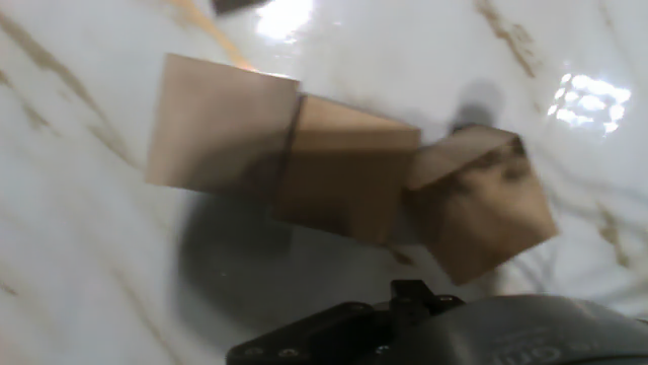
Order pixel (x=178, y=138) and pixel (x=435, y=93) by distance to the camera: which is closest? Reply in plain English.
Going with pixel (x=178, y=138).

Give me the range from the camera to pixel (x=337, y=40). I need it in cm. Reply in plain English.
25.6 centimeters from the camera.

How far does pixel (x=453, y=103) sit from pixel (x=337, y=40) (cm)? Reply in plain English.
Roughly 7.8 centimeters in a straight line.

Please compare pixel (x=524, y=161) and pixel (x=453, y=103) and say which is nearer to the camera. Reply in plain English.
Pixel (x=524, y=161) is nearer.

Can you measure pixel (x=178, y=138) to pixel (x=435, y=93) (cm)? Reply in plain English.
Looks like 14.9 centimeters.

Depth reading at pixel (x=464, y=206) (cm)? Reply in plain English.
22.2 centimeters from the camera.

